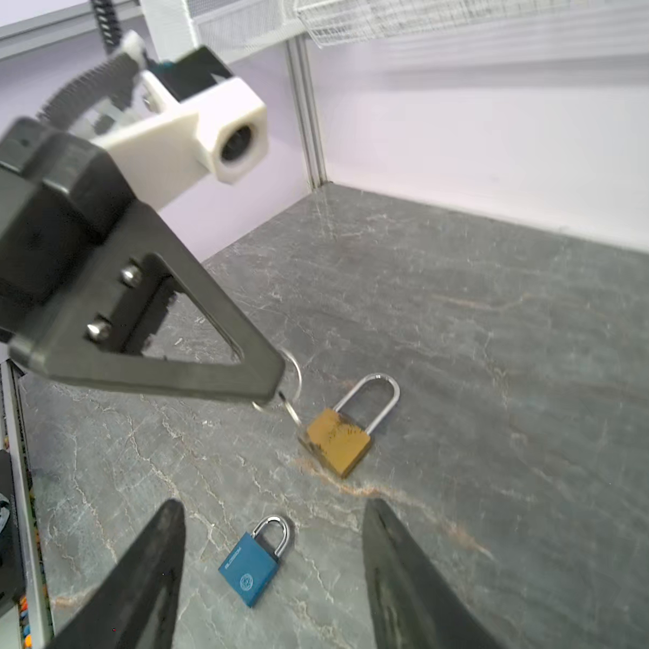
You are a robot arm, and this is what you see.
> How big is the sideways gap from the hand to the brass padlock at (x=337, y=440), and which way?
right: 6 cm
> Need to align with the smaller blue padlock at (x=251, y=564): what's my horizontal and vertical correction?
left: 2 cm, down: 21 cm
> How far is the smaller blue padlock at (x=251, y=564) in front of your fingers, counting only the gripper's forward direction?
11 cm
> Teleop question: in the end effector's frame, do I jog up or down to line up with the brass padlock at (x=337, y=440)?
down
